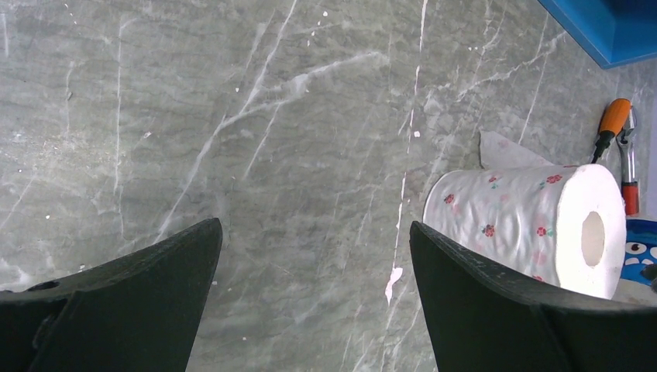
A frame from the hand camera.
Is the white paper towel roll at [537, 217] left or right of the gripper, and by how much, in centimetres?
14.6 cm to the right
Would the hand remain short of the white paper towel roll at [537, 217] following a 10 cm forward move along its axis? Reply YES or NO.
NO
